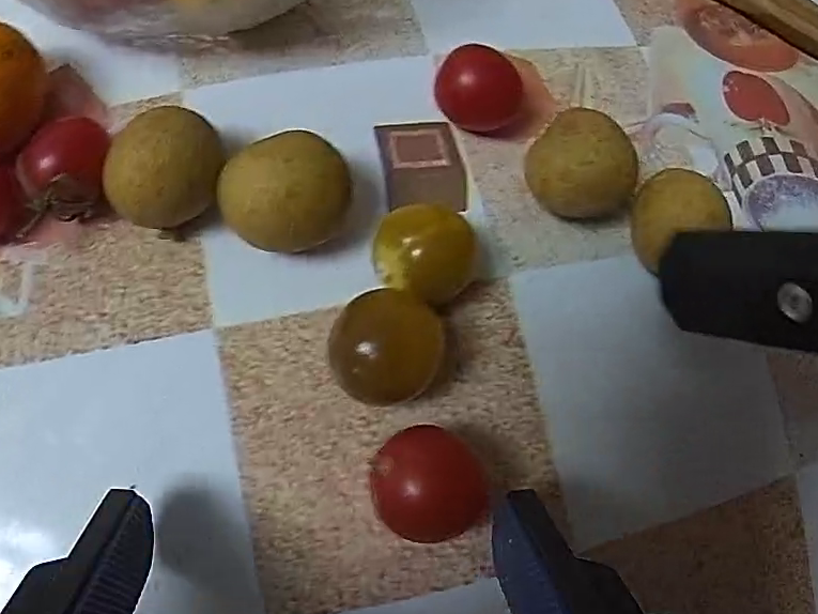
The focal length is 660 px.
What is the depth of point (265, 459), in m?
0.132
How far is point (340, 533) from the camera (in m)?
0.128
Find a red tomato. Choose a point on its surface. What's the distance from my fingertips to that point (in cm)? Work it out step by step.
Where the fingertips would meet: at (320, 501), depth ≈ 13.1 cm
Red tomato: at (425, 475), depth ≈ 11.5 cm
Forward = object depth - fingertip depth = 11.5 - 13.1 = -1.6 cm
Right of the fingertips ≈ 1.9 cm
Down from the fingertips ≈ -0.9 cm
Straight-line distance = √(forward² + right² + down²) = √((-1.6)² + 1.9² + (-0.9)²) = 2.6 cm
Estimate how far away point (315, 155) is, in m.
0.127
